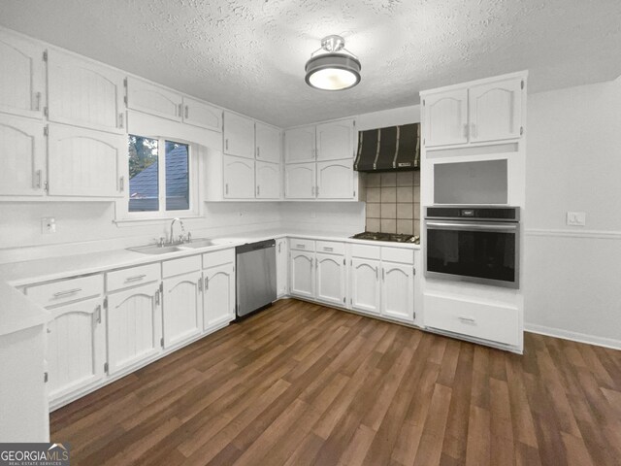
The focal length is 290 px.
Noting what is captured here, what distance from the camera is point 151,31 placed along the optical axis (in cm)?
188

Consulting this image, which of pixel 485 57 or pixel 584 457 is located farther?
pixel 485 57

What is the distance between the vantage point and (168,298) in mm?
2500

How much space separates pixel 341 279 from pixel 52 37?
3227mm

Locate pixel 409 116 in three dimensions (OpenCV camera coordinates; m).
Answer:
(1.15, -1.34, 3.38)

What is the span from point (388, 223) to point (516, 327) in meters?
1.72

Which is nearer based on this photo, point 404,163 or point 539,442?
point 539,442

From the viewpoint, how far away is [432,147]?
2.86m

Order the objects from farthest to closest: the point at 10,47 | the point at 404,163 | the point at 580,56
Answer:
the point at 404,163, the point at 580,56, the point at 10,47

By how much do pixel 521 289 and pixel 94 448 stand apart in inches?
127

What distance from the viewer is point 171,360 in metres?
2.47

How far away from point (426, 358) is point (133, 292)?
2.45 metres

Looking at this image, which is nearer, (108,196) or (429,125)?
(108,196)

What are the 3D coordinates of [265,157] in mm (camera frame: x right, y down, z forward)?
(-617, -1028, 4000)

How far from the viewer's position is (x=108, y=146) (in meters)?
2.33

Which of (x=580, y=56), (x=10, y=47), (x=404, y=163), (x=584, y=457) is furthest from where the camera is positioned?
(x=404, y=163)

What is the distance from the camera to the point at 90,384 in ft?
6.61

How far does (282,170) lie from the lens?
4336 millimetres

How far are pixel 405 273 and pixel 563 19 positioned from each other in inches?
88.2

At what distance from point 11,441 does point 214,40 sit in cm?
230

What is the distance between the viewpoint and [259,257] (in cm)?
348

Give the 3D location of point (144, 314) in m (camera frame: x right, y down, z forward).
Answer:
(-1.32, 0.64, 2.33)

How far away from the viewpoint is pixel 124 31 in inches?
74.0
